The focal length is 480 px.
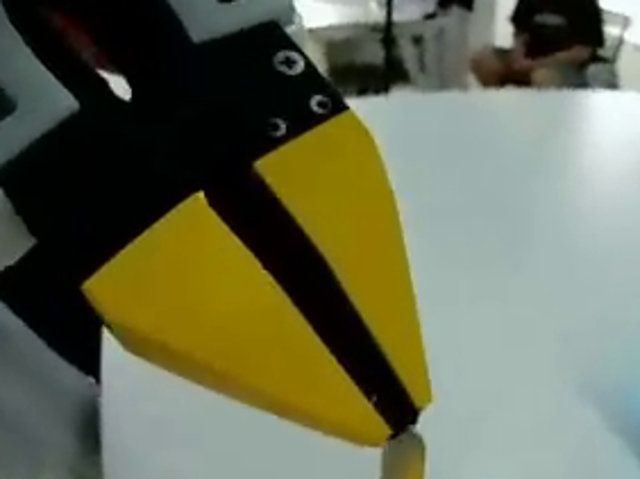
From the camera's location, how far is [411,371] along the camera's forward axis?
0.069 m

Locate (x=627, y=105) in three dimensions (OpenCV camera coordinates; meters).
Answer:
(0.558, -0.272, 0.742)

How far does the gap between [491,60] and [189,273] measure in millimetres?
2448

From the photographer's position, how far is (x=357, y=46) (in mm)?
2441

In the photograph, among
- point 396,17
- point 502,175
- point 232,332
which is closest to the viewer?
point 232,332

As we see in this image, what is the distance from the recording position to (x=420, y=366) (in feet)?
0.229

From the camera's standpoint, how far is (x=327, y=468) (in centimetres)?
19.9

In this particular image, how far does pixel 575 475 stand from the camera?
17.7 cm

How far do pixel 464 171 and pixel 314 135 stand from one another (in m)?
0.423

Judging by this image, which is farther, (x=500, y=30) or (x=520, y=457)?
(x=500, y=30)

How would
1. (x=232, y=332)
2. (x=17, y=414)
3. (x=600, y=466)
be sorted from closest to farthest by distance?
(x=232, y=332)
(x=600, y=466)
(x=17, y=414)

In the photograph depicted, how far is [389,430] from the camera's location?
0.066 m

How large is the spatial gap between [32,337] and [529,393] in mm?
274

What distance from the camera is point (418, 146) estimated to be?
52.7 centimetres

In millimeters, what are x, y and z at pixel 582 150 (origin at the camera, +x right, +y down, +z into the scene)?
(314, -118, 519)

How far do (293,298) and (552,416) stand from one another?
0.645ft

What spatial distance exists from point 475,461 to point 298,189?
0.180 m

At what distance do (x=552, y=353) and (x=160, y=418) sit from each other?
0.725 ft

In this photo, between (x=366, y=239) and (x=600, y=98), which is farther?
(x=600, y=98)

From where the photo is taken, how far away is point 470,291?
29.9 cm

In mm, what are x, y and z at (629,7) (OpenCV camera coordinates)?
(2892, -2433, 3624)

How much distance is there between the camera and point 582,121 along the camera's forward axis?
24.76 inches

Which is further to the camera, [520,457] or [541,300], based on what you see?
[541,300]
